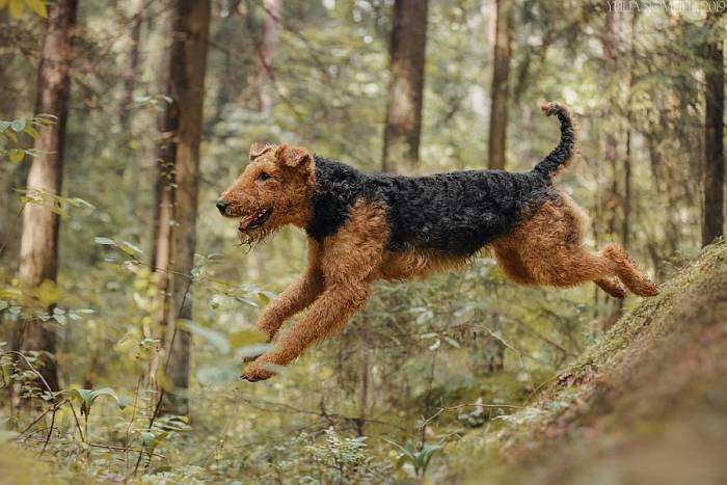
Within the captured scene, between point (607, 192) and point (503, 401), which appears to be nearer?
point (503, 401)

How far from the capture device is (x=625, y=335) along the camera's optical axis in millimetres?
4539

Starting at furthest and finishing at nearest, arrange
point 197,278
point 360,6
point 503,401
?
point 360,6 > point 503,401 > point 197,278

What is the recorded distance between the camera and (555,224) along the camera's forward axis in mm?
5273

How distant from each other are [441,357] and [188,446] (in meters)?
3.00

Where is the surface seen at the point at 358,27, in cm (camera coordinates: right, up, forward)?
(-11, 491, 1529)

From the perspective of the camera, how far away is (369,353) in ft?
25.3

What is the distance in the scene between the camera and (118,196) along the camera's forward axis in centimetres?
1589

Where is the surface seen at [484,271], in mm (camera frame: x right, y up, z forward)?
(1350, -324, 7461)

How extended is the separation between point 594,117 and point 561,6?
1607 mm

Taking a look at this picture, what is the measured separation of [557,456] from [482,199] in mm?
3228

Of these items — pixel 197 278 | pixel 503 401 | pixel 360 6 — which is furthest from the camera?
pixel 360 6

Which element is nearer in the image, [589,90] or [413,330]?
[413,330]

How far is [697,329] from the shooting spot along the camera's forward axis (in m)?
2.58

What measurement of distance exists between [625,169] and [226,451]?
20.4 feet

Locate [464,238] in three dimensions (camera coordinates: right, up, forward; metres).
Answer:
(0.78, 0.03, 5.18)

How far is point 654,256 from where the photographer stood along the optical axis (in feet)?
28.0

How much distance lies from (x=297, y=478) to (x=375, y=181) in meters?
2.28

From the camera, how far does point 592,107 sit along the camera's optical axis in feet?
31.3

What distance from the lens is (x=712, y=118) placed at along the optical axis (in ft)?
23.1

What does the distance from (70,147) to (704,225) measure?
39.3 ft

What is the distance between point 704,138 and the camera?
24.3ft
